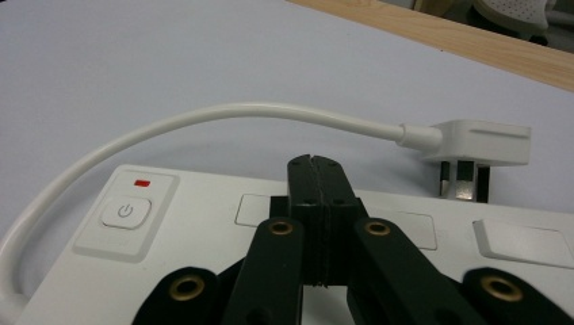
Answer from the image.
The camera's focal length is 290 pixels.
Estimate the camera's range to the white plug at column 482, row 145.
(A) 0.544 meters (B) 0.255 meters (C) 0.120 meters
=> C
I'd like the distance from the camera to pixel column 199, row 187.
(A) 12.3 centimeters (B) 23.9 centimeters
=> A
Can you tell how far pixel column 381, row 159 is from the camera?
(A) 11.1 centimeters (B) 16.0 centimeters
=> B
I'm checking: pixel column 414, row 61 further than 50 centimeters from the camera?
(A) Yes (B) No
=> B
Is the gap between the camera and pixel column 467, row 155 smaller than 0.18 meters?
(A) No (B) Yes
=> B
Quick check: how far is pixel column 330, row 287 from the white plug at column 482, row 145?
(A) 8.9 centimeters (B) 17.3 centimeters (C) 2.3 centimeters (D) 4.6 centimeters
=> A
